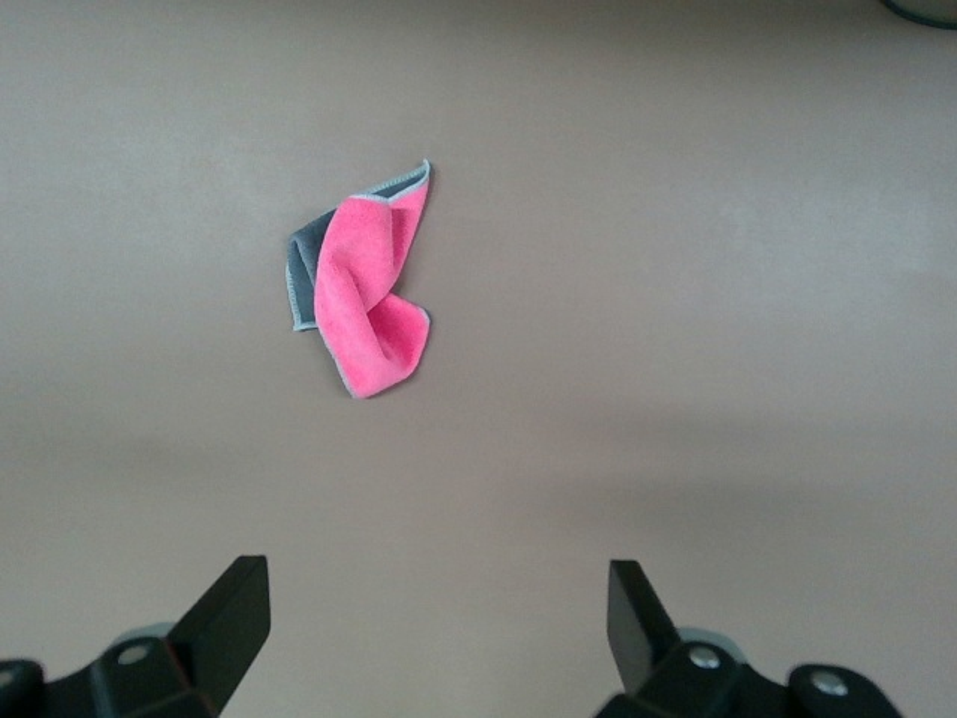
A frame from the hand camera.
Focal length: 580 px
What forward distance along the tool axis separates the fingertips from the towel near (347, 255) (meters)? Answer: 0.363
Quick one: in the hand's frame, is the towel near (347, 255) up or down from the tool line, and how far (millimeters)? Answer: up: 112
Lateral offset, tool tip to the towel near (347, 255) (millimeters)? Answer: left: 105
